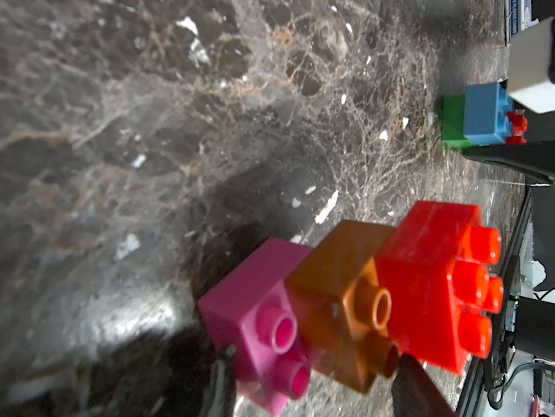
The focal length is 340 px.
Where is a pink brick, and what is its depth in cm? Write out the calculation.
Pixel: (245, 308)
Endpoints: (205, 326), (296, 327)
Size in pixels = √((296 - 205)² + (327 - 326)²) = 91 px
Physical size ≈ 2.5 cm
Depth = focal length × physical size / size in pixels = 340 × 2.5 / 91 = 9.3 cm
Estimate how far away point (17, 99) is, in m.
0.063
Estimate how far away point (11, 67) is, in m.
0.063
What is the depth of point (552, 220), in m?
0.667
